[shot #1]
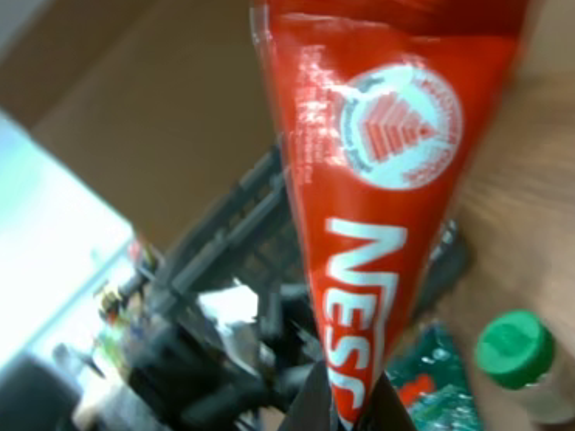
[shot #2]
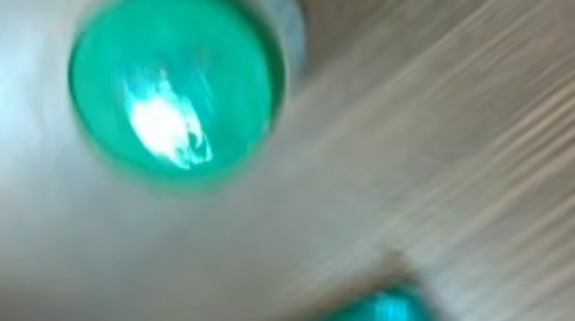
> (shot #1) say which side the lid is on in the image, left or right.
right
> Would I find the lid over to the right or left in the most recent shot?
left
